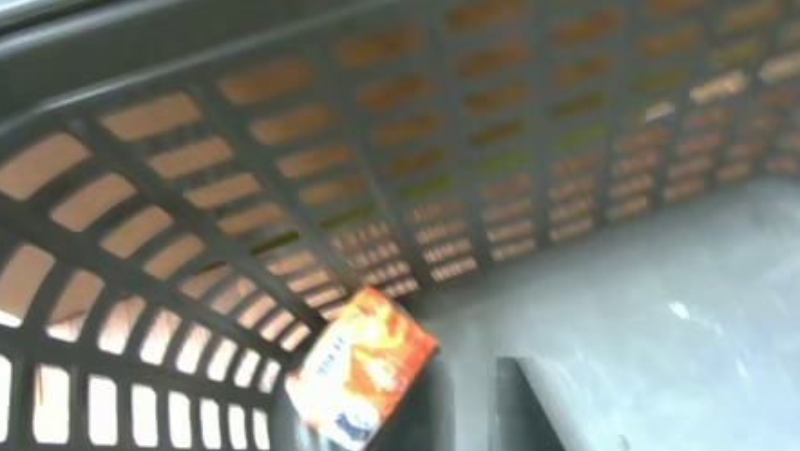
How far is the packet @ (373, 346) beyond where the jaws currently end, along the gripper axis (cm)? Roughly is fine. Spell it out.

seventeen centimetres

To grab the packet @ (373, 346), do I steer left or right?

left

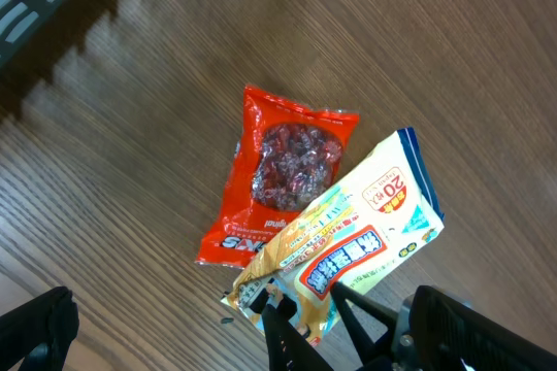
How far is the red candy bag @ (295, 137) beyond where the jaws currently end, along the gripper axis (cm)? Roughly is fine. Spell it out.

nineteen centimetres

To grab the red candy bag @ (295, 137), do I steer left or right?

right

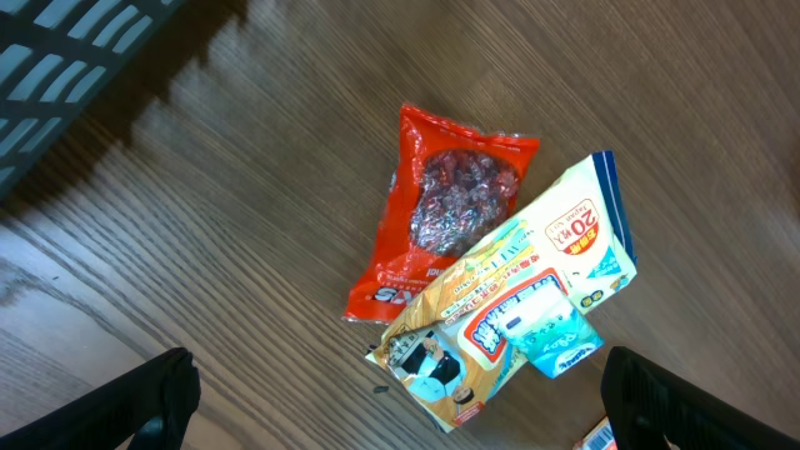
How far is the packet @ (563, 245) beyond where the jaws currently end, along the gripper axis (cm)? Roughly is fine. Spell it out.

eighteen centimetres

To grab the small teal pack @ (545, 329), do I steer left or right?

right

